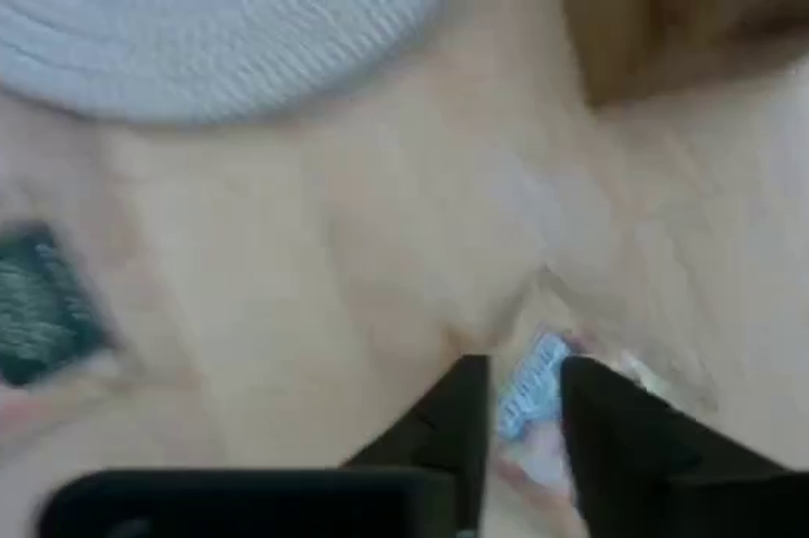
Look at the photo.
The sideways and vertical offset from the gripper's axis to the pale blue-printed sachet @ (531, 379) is 0.007 metres to the right and 0.031 metres down.
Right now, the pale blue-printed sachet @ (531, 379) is 0.054 metres from the gripper tips.
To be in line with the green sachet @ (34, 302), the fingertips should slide 0.136 metres to the left.
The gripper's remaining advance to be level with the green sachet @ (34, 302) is 0.033 metres.
